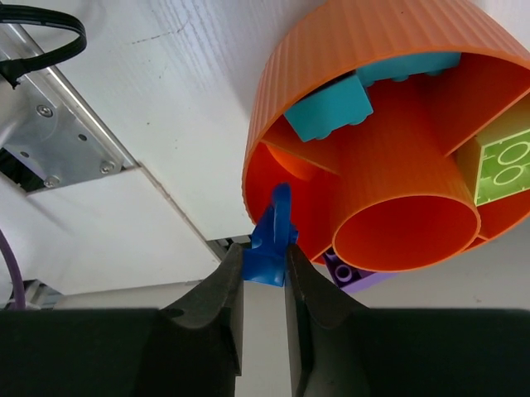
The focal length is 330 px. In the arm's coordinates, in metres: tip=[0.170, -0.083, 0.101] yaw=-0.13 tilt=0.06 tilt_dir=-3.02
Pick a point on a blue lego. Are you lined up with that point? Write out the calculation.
Blue lego: at (272, 236)
Where the gripper would land: (264, 249)
Gap right in the picture ≈ 0.003 m
Gap up in the picture ≈ 0.008 m
Picture right, in the arm's axes = (cos(yaw), sin(yaw)) = (cos(-0.13), sin(-0.13)) = (0.992, -0.130)
Picture up, in the arm's axes = (-sin(yaw), cos(yaw)) = (0.130, 0.992)
Move = gap right · picture right + gap up · picture up = 0.003 · (0.992, -0.130) + 0.008 · (0.130, 0.992) = (0.004, 0.008) m
Target = tip + move = (0.170, -0.083) + (0.004, 0.008) = (0.174, -0.075) m
Distance to move = √(0.004² + 0.008²) = 0.009 m
Lined up (within 0.02 m)? 0.009 < 0.02, so yes
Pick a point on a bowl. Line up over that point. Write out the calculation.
Bowl: at (364, 50)
Where the gripper would land: (264, 249)
Gap right in the picture ≈ 0.033 m
Gap up in the picture ≈ 0.076 m
Picture right, in the arm's axes = (cos(yaw), sin(yaw)) = (cos(-0.13), sin(-0.13)) = (0.992, -0.130)
Picture up, in the arm's axes = (-sin(yaw), cos(yaw)) = (0.130, 0.992)
Move = gap right · picture right + gap up · picture up = 0.033 · (0.992, -0.130) + 0.076 · (0.130, 0.992) = (0.043, 0.071) m
Target = tip + move = (0.170, -0.083) + (0.043, 0.071) = (0.213, -0.012) m
Distance to move = √(0.043² + 0.071²) = 0.083 m
Already lined up (within 0.02 m)? 0.083 ≥ 0.02, so no
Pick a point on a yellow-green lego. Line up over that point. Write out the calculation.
Yellow-green lego: at (505, 161)
Where the gripper would land: (264, 249)
Gap right in the picture ≈ 0.105 m
Gap up in the picture ≈ 0.031 m
Picture right, in the arm's axes = (cos(yaw), sin(yaw)) = (cos(-0.13), sin(-0.13)) = (0.992, -0.130)
Picture up, in the arm's axes = (-sin(yaw), cos(yaw)) = (0.130, 0.992)
Move = gap right · picture right + gap up · picture up = 0.105 · (0.992, -0.130) + 0.031 · (0.130, 0.992) = (0.108, 0.017) m
Target = tip + move = (0.170, -0.083) + (0.108, 0.017) = (0.278, -0.066) m
Distance to move = √(0.108² + 0.017²) = 0.109 m
Already lined up (within 0.02 m)? 0.109 ≥ 0.02, so no
